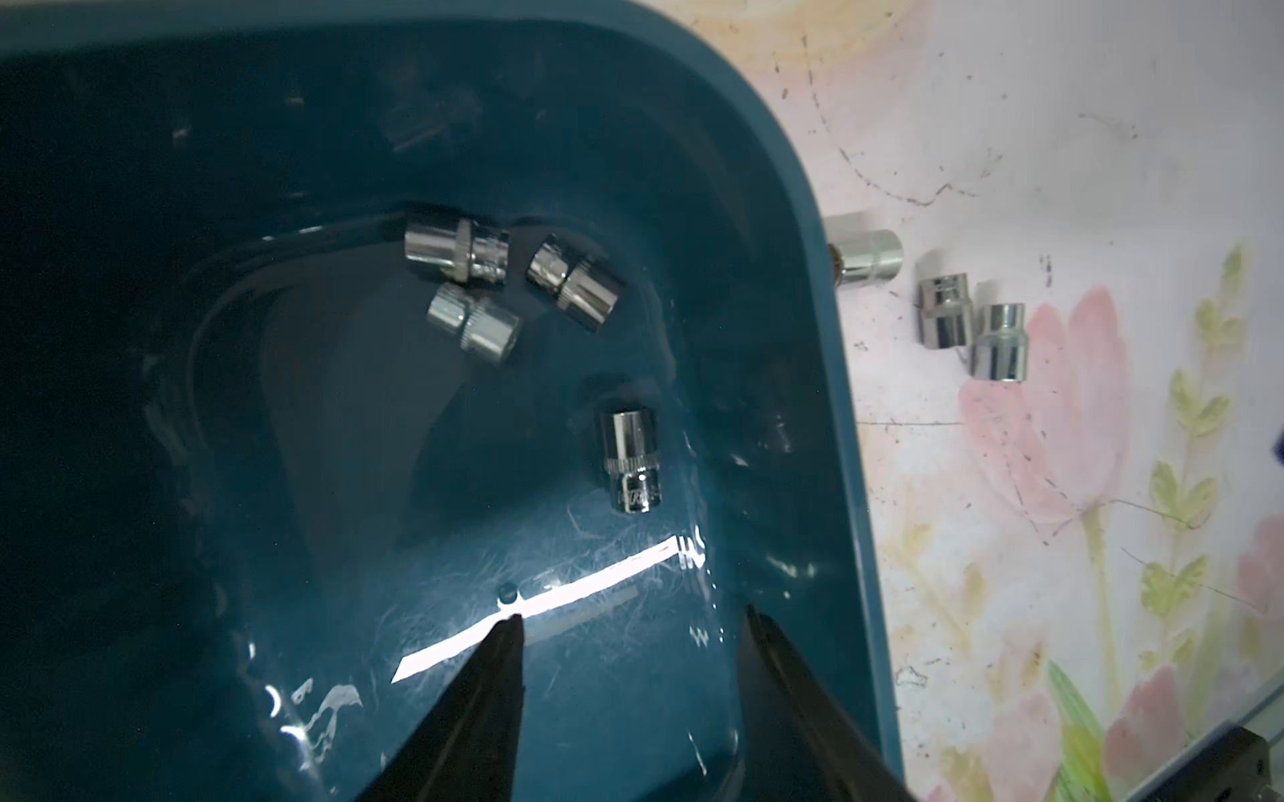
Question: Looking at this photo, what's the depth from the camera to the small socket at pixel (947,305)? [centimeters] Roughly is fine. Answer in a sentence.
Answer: I'd estimate 17 centimeters.

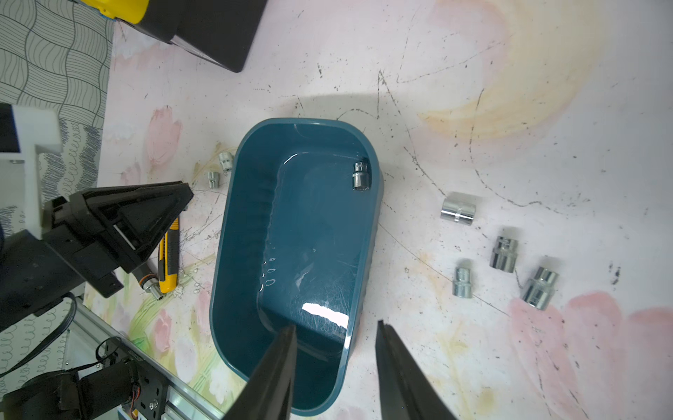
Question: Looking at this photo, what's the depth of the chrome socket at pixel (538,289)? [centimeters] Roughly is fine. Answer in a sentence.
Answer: I'd estimate 18 centimeters.

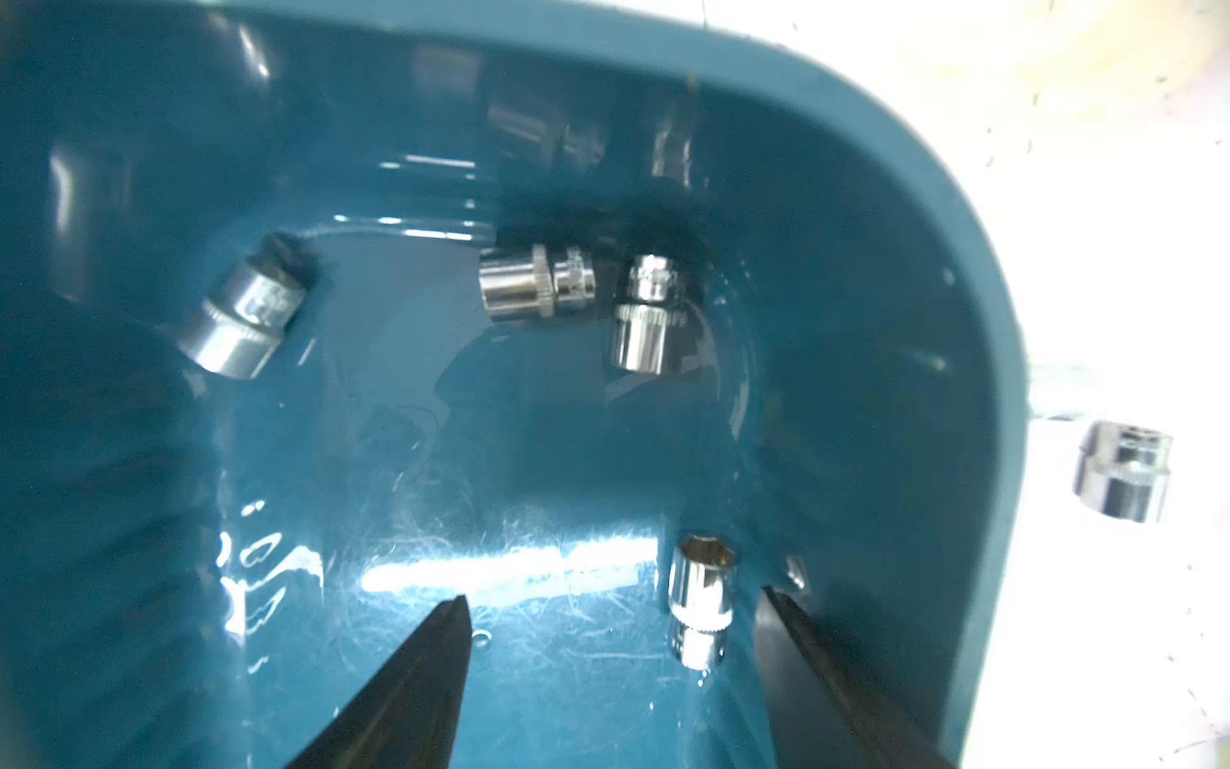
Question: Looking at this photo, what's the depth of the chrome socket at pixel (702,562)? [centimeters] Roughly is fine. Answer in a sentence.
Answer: I'd estimate 11 centimeters.

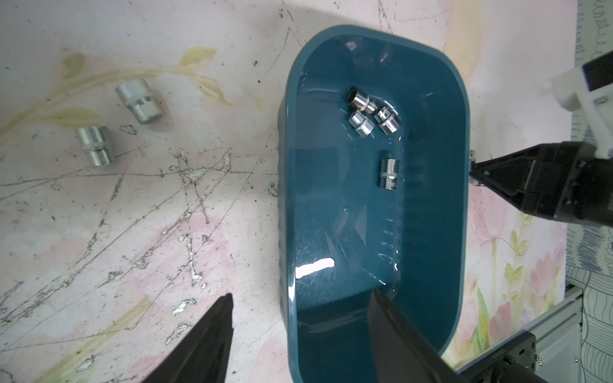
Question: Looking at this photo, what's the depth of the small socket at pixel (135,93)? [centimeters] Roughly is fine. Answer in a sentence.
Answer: I'd estimate 14 centimeters.

